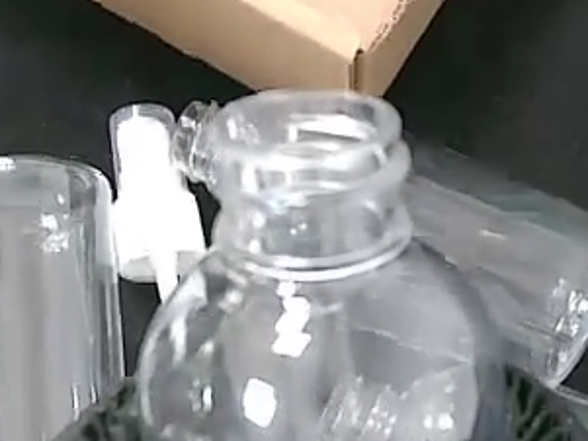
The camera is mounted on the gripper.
### Which is the far one, the spot at (448, 141) or the spot at (534, 242)?
spot at (448, 141)

### If I'm looking through this camera, how far away is the spot at (81, 34), in centimetres?
25.7

### What's the length of the vector from the spot at (534, 242) to the spot at (376, 53), in centimetres?
5.6

### Farther one, the spot at (477, 6) or the spot at (376, 53)?
spot at (477, 6)

### What's the depth to the spot at (86, 71), in centimetres?
25.3

### What distance separates the spot at (221, 98) from the camera, in centimetres?
24.8

